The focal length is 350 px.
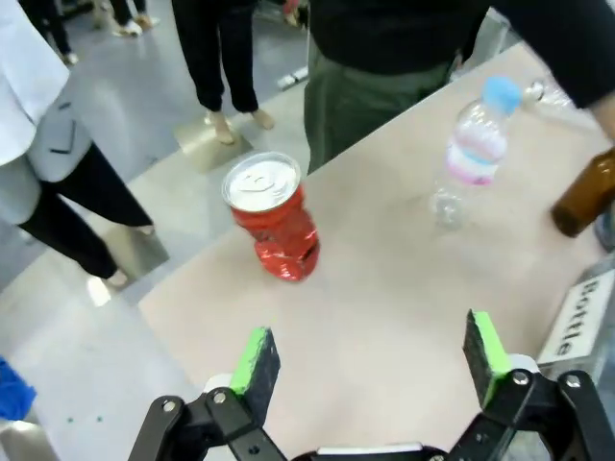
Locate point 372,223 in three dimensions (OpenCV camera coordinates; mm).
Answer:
(66, -13, 356)

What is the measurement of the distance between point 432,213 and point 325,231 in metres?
0.120

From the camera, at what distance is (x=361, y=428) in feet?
0.831

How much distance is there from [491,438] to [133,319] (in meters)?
1.294

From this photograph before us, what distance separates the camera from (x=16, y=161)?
601 mm

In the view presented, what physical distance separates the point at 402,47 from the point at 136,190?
1.341 metres

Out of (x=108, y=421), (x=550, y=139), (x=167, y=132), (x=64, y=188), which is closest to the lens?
(x=550, y=139)

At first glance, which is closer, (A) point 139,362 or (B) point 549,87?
(B) point 549,87

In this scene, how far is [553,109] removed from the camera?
50.0cm

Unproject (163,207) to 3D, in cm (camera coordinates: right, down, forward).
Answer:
(-61.5, -11.9, 139.8)

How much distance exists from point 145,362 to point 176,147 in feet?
3.398

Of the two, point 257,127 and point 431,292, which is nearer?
point 431,292

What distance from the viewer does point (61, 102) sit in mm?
650

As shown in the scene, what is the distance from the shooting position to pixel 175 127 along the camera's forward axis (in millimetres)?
1679

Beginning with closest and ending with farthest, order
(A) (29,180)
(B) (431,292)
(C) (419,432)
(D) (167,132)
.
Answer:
(C) (419,432)
(B) (431,292)
(A) (29,180)
(D) (167,132)

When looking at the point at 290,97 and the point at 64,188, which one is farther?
the point at 290,97

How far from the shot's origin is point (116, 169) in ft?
5.023

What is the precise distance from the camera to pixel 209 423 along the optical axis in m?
0.094

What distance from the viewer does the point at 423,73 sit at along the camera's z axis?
536mm

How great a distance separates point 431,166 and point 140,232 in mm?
1254

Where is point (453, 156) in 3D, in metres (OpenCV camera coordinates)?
(0.129, -0.071, 0.286)

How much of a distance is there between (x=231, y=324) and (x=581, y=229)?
1.371 ft

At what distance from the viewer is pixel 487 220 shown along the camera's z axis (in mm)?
363
